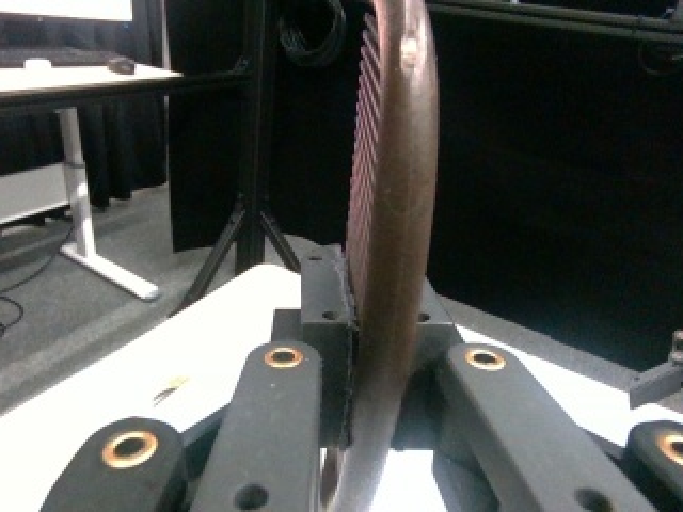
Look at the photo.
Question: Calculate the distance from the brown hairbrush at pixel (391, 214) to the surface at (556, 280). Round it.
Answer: I'd say 1.4 meters.

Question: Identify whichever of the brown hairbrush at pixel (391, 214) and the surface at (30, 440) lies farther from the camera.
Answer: Farther: the surface at (30, 440)

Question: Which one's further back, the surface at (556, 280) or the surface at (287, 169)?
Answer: The surface at (287, 169) is farther.

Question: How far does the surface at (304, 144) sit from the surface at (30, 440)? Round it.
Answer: Looks like 1.3 meters.

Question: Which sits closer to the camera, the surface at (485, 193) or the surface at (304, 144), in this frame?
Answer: It's the surface at (485, 193).

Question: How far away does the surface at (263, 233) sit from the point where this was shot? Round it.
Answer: 1.6 meters, roughly.

